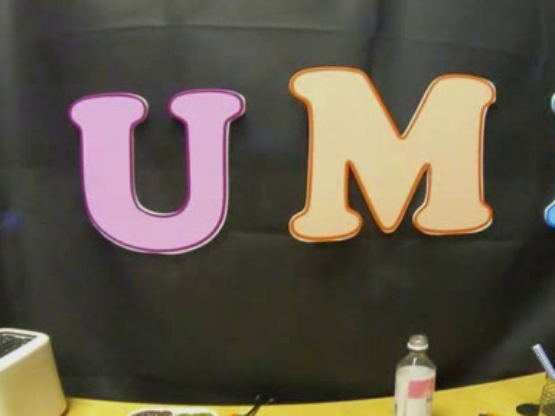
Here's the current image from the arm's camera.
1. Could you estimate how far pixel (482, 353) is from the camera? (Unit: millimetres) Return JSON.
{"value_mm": 745}
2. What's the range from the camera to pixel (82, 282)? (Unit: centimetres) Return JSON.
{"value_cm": 75.6}
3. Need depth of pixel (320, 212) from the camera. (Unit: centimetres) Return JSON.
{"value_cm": 71.6}
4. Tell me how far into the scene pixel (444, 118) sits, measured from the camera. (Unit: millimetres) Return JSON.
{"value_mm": 691}
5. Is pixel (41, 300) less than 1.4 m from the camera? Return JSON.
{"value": true}
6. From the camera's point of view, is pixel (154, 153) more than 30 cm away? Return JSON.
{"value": true}
